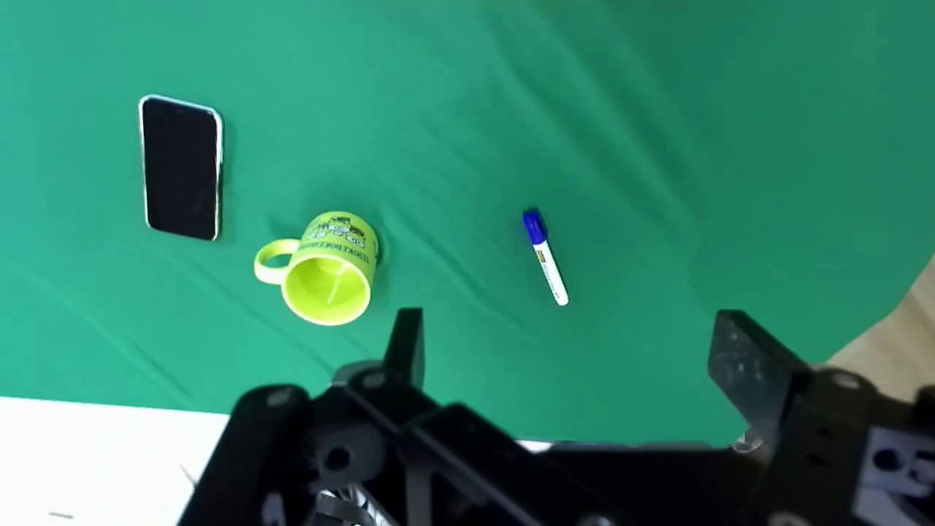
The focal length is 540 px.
Prompt: Working up from the photo's lower edge, would the phone be met sooner than the mug?
Response: no

Prompt: If this image loads line by line from the bottom up, which of the phone or the mug appears on screen first?
Response: the mug

Prompt: To check whether a tray fits between them, you run a ruler from the phone toward the mug. Which way in the picture does it point, right or left?
Response: right

Prompt: After a 90-degree counterclockwise rotation of the image, is the phone positioned below or above the mug?
Response: below

